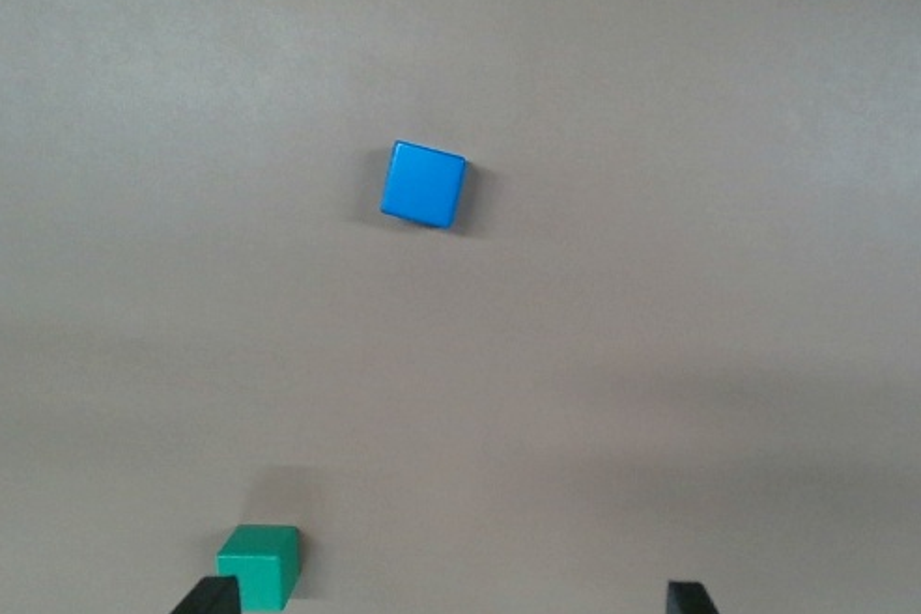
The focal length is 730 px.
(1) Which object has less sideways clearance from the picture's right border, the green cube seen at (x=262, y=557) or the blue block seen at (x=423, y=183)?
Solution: The blue block
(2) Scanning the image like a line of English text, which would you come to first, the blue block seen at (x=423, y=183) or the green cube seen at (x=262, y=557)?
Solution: The green cube
